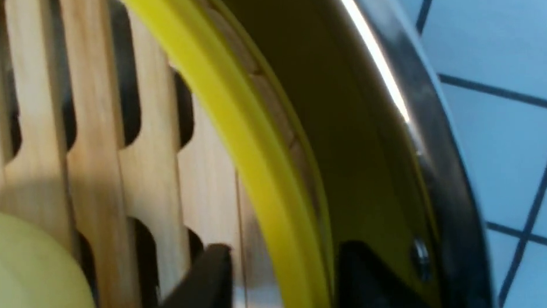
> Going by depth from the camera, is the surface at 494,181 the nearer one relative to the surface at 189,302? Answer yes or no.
No
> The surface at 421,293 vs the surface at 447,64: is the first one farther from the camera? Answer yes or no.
No
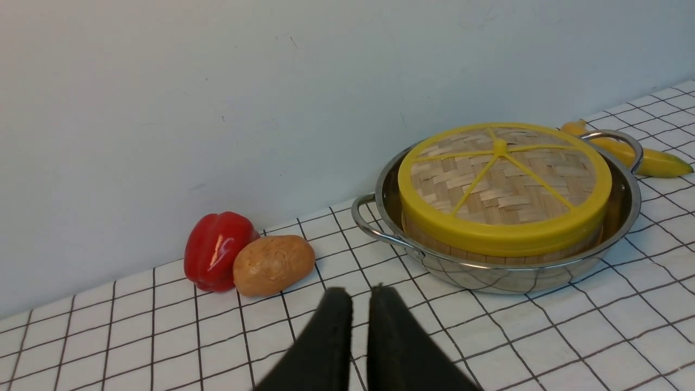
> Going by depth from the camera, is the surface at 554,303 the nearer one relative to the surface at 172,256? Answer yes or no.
Yes
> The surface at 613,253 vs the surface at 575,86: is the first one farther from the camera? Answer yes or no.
No
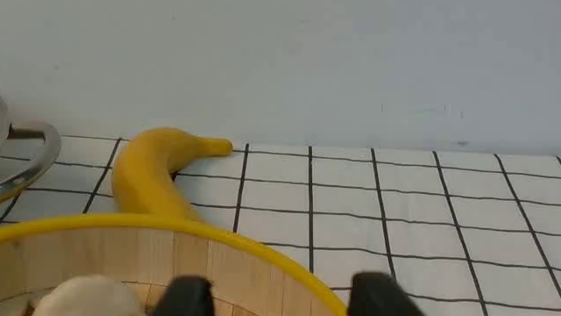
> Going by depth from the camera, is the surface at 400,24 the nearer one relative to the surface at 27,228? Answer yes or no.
No
